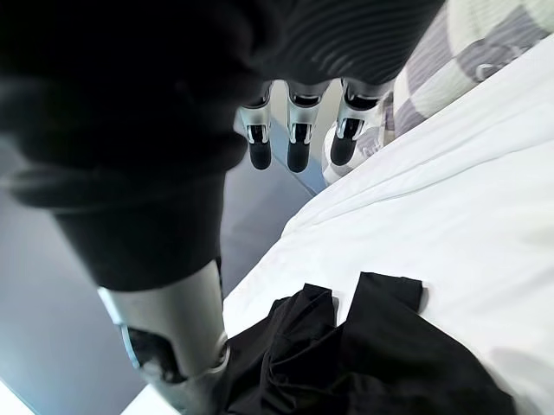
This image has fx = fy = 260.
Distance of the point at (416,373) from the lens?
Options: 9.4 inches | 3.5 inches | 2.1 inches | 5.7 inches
5.7 inches
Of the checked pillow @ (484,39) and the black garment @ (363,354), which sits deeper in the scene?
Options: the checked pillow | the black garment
the checked pillow
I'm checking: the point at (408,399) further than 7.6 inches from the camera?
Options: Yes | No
No
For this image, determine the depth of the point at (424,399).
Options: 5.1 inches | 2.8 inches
5.1 inches
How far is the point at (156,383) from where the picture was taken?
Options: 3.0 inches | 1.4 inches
3.0 inches
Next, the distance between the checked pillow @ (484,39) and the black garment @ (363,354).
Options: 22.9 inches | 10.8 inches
22.9 inches
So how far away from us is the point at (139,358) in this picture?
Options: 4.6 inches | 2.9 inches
2.9 inches
